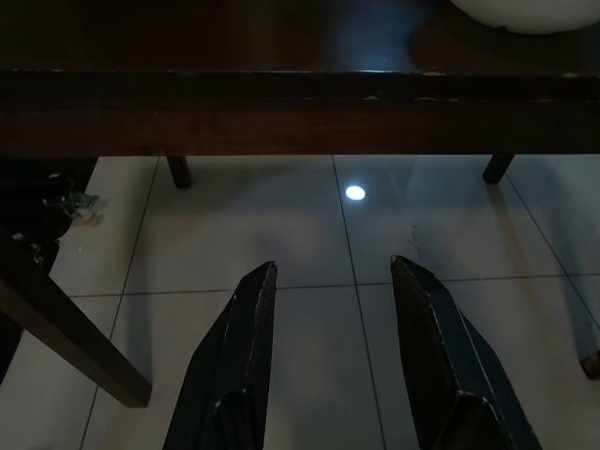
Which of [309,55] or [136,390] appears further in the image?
[136,390]

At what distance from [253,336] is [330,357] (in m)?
0.824

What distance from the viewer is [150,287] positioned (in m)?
0.939

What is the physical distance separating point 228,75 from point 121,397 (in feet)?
2.294

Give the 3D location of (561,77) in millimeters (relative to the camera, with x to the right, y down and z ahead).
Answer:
(161, -92, 244)

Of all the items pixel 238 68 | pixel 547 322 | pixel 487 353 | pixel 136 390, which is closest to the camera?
pixel 487 353

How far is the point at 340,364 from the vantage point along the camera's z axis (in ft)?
2.775

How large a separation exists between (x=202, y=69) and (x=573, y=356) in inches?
39.43

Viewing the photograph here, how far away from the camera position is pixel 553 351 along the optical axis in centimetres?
87.9

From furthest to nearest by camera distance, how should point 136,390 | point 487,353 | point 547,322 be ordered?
1. point 547,322
2. point 136,390
3. point 487,353

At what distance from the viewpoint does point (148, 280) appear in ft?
3.120

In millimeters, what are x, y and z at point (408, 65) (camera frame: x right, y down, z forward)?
(64, -99, 241)

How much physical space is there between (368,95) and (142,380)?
724 mm

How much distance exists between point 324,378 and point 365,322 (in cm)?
16.1

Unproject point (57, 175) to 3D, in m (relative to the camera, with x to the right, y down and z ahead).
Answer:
(-0.640, -0.125, 1.001)

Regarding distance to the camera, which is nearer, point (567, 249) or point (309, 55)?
point (309, 55)

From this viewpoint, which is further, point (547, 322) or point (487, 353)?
point (547, 322)

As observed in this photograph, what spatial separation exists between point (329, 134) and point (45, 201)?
3.274 feet

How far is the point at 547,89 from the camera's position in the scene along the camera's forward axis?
9.89 inches

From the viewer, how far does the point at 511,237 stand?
3.608ft

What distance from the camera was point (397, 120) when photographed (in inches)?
10.51

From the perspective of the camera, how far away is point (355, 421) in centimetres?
77.7

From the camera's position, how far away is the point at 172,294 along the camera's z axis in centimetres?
92.8
